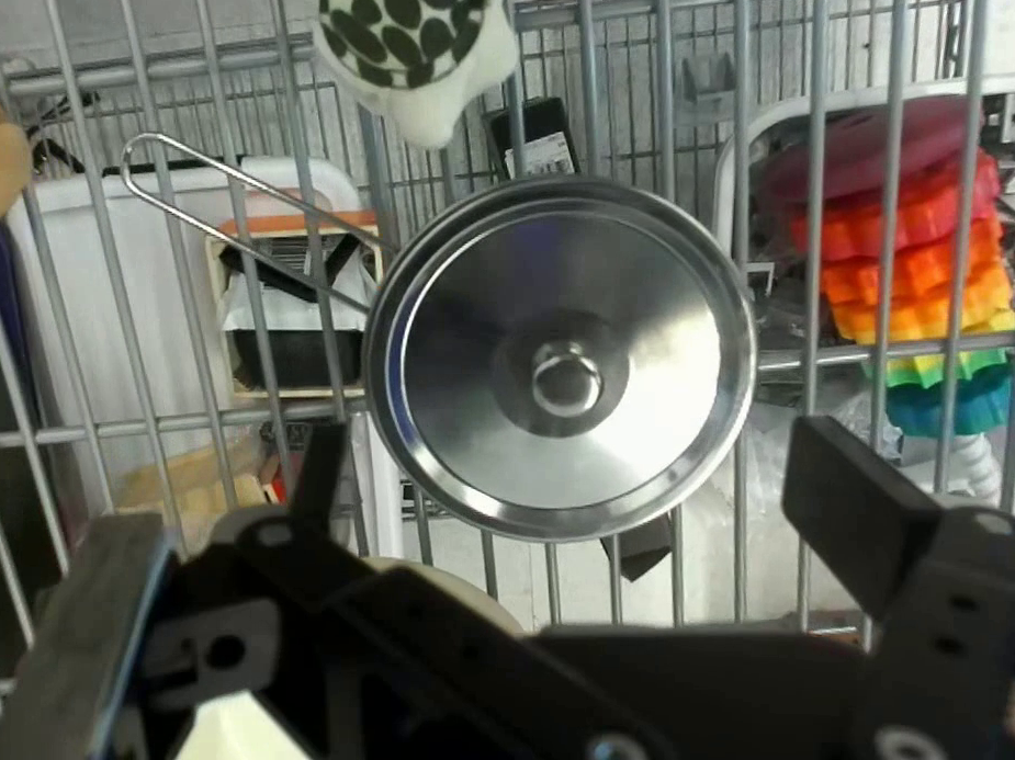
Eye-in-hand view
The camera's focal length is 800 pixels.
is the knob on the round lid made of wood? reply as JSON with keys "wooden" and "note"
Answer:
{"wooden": false, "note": "the knob is shiny silver metal"}
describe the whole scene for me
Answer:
A shiny metal pan with a lid and a wire loop handle sits on a metal wire rack, seen from above. Through the bars there are white bins, packaging and a stack of rainbow-coloured scalloped pieces, and a white item with dark green spots is at the top. Dark gripper parts fill the bottom of the view.
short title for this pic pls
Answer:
Lidded metal pan on a wire rack
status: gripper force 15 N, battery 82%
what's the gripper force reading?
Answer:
15 N
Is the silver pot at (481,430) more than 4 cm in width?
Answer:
yes
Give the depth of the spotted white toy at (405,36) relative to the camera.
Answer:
18.6 cm
